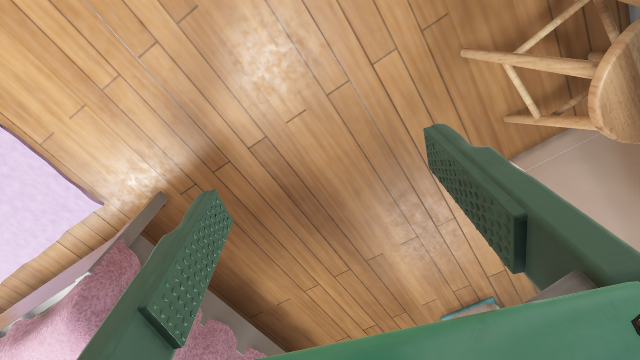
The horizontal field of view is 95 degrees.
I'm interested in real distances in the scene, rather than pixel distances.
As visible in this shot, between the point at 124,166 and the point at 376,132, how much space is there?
3.216ft

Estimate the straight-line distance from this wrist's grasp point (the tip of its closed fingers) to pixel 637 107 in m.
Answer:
0.819

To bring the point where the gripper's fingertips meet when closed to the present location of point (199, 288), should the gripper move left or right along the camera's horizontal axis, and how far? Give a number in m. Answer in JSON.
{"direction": "left", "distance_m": 0.047}

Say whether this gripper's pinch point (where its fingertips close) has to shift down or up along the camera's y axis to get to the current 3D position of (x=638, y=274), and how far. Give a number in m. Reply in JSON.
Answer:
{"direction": "down", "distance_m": 0.018}

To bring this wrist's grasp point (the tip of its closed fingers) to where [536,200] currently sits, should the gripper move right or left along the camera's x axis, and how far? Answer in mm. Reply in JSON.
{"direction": "right", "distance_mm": 55}

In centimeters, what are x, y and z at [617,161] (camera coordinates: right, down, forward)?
(90.9, -5.6, 89.1)

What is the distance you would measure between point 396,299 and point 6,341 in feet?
4.850

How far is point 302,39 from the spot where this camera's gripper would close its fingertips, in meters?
0.911

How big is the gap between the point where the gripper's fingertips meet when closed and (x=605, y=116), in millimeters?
770

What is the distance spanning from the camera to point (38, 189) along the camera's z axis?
1.164 metres

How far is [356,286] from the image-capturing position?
1.475m

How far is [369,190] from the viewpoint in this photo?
1.209 m

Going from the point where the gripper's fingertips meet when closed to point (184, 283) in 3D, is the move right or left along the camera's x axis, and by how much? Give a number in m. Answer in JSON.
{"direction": "left", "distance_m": 0.049}

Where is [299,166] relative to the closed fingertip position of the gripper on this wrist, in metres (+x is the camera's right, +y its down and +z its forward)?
(-0.081, -0.053, 1.004)

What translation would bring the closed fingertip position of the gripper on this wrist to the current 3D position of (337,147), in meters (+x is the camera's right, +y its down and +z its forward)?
(0.066, -0.124, 0.969)

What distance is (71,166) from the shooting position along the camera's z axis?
44.48 inches

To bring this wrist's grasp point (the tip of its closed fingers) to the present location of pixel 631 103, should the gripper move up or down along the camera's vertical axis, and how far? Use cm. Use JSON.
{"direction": "up", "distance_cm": 15.7}

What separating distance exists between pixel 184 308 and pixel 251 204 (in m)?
1.154

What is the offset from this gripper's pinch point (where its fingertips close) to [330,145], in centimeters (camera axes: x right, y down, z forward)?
(4.0, -13.1, 96.5)

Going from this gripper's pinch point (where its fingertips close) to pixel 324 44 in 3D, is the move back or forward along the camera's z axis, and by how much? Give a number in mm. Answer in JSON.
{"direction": "forward", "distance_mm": 798}
